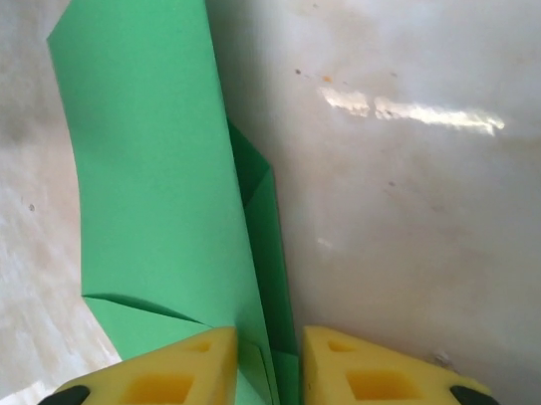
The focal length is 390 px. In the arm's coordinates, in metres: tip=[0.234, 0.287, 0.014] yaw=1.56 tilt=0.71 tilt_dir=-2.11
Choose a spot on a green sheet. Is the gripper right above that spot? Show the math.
Green sheet: pixel (165, 250)
Where the gripper would land: (279, 340)
Offset right in the image ≈ -0.042 m
Offset up in the image ≈ 0.017 m
Image right, in the arm's axes = (cos(yaw), sin(yaw)) = (cos(1.56), sin(1.56)) = (0.011, 1.000)
Image up, in the arm's axes = (-sin(yaw), cos(yaw)) = (-1.000, 0.011)
Move = offset right × image right + offset up × image up = -0.042 × (0.011, 1.000) + 0.017 × (-1.000, 0.011) = (-0.017, -0.042) m
New position = tip + move = (0.234, 0.287) + (-0.017, -0.042) = (0.217, 0.245) m
Length of the move = √((-0.017)² + (-0.042)²) = 0.045 m
Lined up (within 0.02 m)? 0.045 ≥ 0.02, so no
